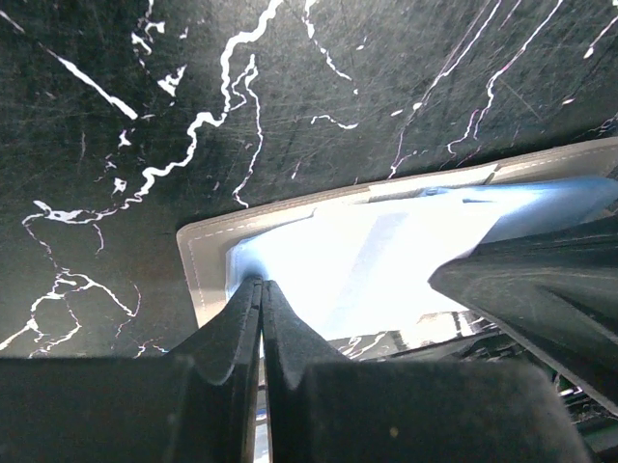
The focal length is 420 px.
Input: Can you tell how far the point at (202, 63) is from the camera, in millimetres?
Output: Its depth is about 75 mm.
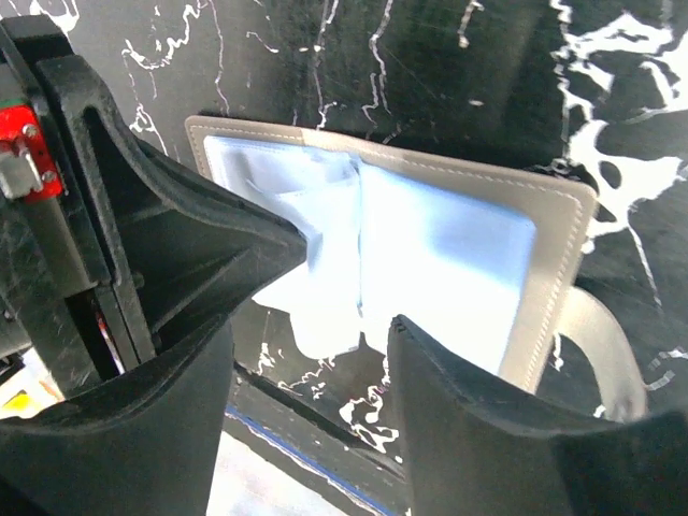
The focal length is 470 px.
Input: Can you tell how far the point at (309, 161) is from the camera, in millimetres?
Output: Its depth is about 175 mm.
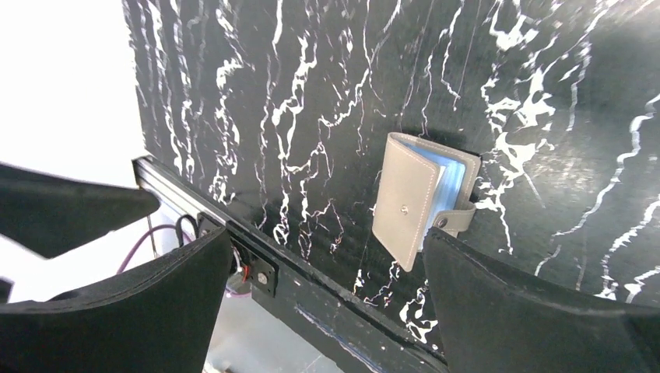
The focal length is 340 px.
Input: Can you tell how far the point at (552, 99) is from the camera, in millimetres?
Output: Its depth is about 231 mm.
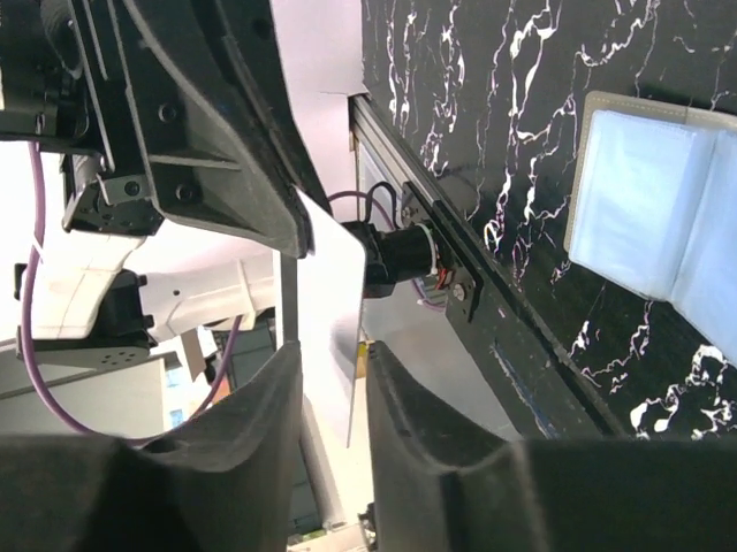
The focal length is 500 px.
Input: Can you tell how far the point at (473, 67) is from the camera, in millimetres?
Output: Its depth is about 433 mm.
